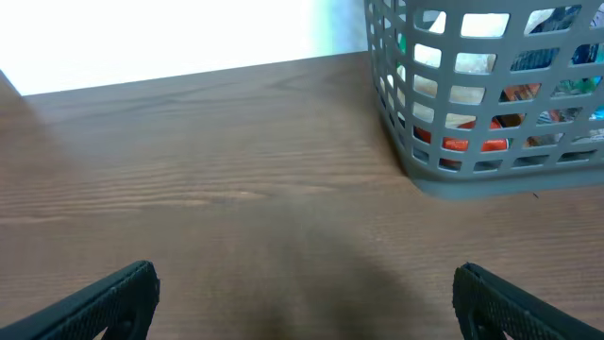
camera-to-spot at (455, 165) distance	26cm.
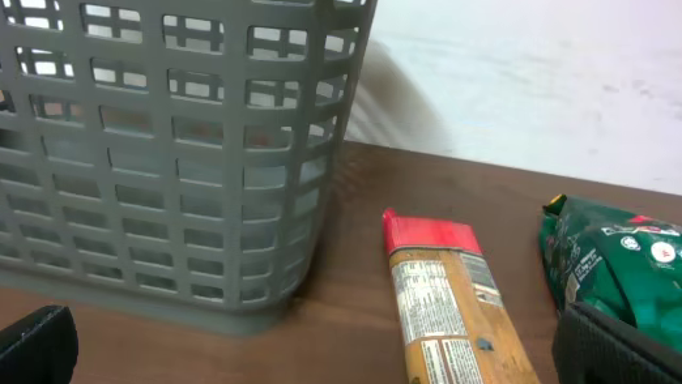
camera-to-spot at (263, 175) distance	22cm.
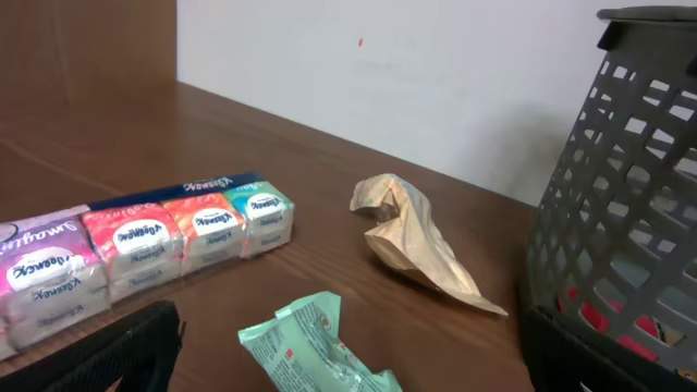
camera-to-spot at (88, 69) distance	53cm.
